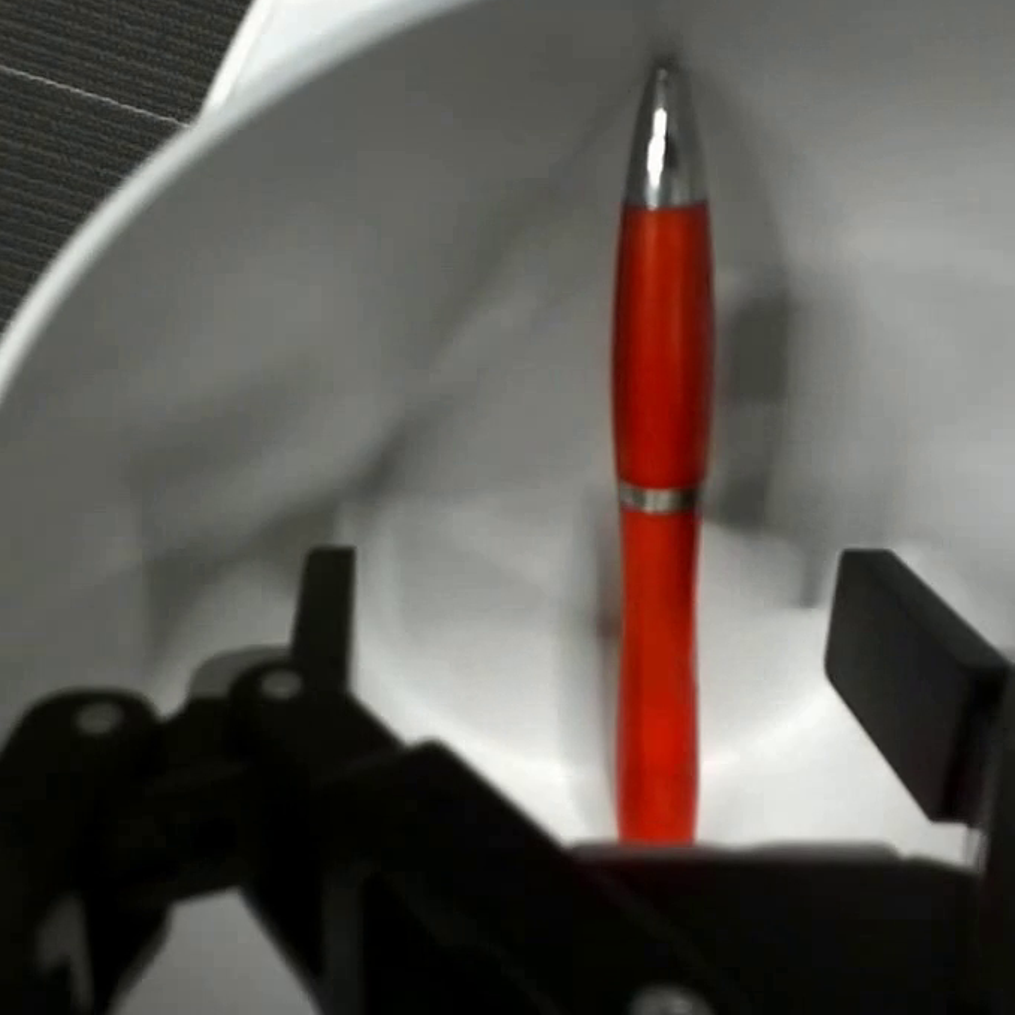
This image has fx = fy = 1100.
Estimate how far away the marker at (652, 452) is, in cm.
14.5
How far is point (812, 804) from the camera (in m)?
0.187
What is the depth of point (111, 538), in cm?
13.9
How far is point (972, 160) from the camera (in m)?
0.125
